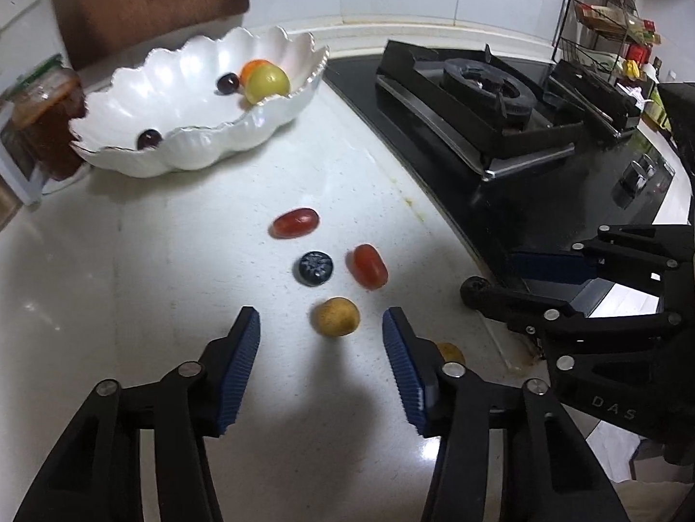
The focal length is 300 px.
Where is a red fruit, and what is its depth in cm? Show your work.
Location: (301, 221)
Opposite edges: (271, 231), (318, 216)
Apparent size = sqrt((318 - 271)^2 + (231 - 216)^2) = 49 px
Physical size: about 3.4 cm
Distance = focal length * physical size / apparent size = 300 * 3.4 / 49 = 20.8 cm
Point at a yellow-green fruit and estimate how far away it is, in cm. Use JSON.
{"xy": [266, 80], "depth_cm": 26.1}
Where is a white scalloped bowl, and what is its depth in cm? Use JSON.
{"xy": [170, 95], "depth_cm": 32.3}
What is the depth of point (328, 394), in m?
0.146
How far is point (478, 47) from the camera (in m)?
0.482
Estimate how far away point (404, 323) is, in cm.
10.5
